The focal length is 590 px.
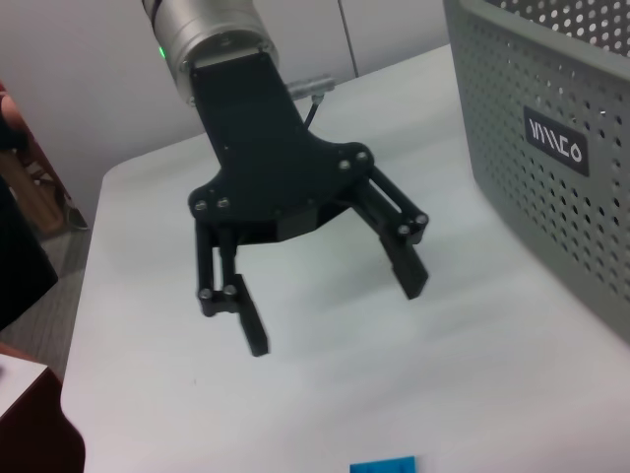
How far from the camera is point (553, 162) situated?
0.30 metres

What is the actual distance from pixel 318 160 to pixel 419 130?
12.41 inches

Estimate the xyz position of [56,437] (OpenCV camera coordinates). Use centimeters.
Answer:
(-35.1, 26.1, 79.9)

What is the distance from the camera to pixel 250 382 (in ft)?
1.21

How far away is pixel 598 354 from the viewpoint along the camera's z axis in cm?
31.3

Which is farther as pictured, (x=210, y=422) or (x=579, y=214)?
(x=210, y=422)

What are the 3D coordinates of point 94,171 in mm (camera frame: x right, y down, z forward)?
(-286, -86, 758)

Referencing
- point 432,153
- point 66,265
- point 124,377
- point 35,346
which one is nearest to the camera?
point 124,377

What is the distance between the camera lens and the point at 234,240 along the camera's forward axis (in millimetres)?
269

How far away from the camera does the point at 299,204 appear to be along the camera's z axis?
0.26 m

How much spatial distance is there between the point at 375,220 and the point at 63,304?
1882 millimetres

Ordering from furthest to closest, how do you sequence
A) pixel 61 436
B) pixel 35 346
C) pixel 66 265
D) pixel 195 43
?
pixel 66 265 → pixel 35 346 → pixel 61 436 → pixel 195 43

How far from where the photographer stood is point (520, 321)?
345mm

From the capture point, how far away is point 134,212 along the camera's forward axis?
23.75 inches

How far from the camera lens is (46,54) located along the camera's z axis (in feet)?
2.20

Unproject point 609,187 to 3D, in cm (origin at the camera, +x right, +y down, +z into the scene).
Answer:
(12.8, -2.3, 26.6)

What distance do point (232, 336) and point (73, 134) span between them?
444mm

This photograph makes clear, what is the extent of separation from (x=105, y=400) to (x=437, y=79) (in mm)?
461

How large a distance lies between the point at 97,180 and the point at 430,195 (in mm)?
473

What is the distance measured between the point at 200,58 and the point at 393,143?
290mm

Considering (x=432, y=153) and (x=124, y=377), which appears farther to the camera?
(x=432, y=153)

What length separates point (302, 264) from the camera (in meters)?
0.45

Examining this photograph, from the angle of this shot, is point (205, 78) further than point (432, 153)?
No
